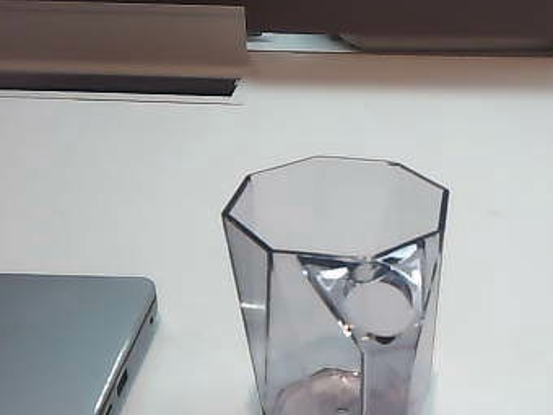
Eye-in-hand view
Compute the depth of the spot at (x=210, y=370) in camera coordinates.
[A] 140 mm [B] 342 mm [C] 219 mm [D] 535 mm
B
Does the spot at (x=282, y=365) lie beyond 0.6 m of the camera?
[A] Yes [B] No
B
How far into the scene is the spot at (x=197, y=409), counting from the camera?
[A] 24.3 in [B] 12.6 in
B
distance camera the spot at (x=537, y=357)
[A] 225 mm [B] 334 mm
B
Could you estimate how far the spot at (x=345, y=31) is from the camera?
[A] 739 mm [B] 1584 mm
A
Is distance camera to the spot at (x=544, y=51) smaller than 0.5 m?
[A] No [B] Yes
A
